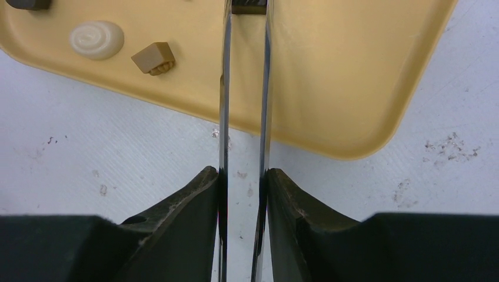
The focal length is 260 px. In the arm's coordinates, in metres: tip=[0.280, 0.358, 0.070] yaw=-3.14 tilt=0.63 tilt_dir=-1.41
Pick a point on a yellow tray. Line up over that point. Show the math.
Yellow tray: pixel (354, 45)
Where the gripper would land: (251, 146)
Gap right in the image ≈ 0.071 m
Gap up in the image ≈ 0.075 m
Image right, in the arm's axes = (cos(yaw), sin(yaw)) = (cos(-3.14), sin(-3.14)) = (-1.000, -0.002)
Image up, in the arm's axes = (-sin(yaw), cos(yaw)) = (0.002, -1.000)
Move = gap right · image right + gap up · image up = 0.071 · (-1.000, -0.002) + 0.075 · (0.002, -1.000) = (-0.071, -0.075) m
New position = tip + move = (0.280, 0.358) + (-0.071, -0.075) = (0.209, 0.283) m
Distance to move = √((-0.071)² + (-0.075)²) = 0.103 m
Lined up already (within 0.02 m)? 0.103 ≥ 0.02, so no
